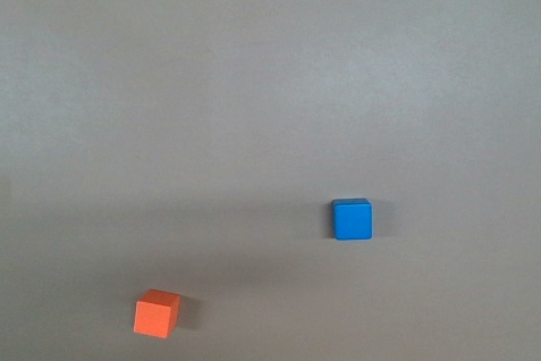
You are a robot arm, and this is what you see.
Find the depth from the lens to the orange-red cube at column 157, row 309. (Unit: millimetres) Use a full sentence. The z-distance from the camera to the orange-red cube at column 157, row 309 is 624 mm.
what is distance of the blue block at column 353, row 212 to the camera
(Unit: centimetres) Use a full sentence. In this image, the depth of the blue block at column 353, row 212 is roughly 59.1 cm.
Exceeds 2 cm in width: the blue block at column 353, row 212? yes
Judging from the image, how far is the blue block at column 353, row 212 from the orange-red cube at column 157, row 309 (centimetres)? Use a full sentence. distance from the blue block at column 353, row 212 to the orange-red cube at column 157, row 309 is roughly 30.9 cm
